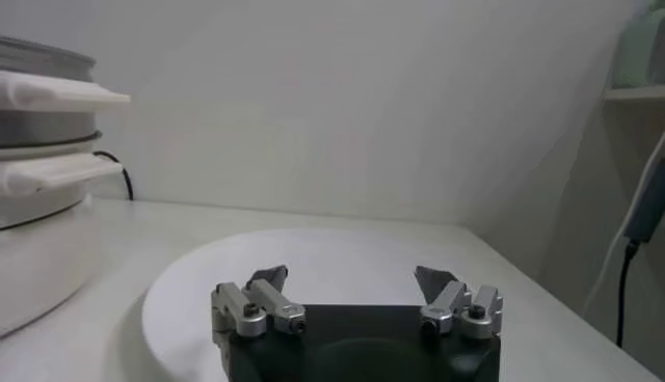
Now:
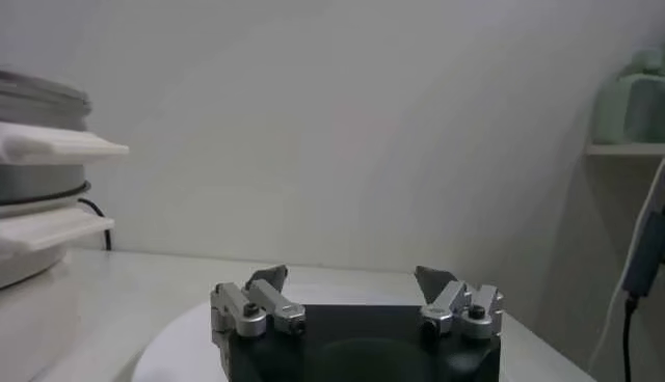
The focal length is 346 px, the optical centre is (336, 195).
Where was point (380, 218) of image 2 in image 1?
[386, 168]
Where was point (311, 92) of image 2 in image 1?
[314, 41]
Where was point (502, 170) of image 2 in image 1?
[511, 118]
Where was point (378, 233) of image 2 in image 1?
[384, 182]
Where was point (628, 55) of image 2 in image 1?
out of view
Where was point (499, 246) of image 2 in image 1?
[505, 196]
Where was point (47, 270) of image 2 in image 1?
[69, 208]
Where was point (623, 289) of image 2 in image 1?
[625, 235]
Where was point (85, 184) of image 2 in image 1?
[97, 133]
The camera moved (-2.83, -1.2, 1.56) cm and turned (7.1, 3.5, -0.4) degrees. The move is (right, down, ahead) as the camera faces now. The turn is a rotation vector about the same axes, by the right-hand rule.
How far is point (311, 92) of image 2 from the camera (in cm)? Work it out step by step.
Match in image 1: (314, 41)
Lens distortion: small
Without the rotation = (314, 41) rotated by (-7.1, -3.5, 0.4) degrees = (295, 89)
Parallax in x = 295 - 311 = -16 px
Pixels from centre = 295 - 336 = -41 px
Depth = (focal length * move right - pixels from centre * move ahead) / parallax = (346 * (-2.83) - (-41) * 1.56) / (-16) = (-979.18 - (-63.96)) / (-16) = -915.22 / (-16) = 57.2 cm
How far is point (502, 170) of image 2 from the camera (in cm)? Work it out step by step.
Match in image 1: (511, 118)
Lens distortion: small
Without the rotation = (511, 118) rotated by (-7.1, -3.5, 0.4) degrees = (483, 165)
Parallax in x = 483 - 502 = -19 px
Pixels from centre = 483 - 336 = 147 px
Depth = (focal length * move right - pixels from centre * move ahead) / parallax = (346 * (-2.83) - 147 * 1.56) / (-19) = (-979.18 - 229.32) / (-19) = -1208.5 / (-19) = 63.6 cm
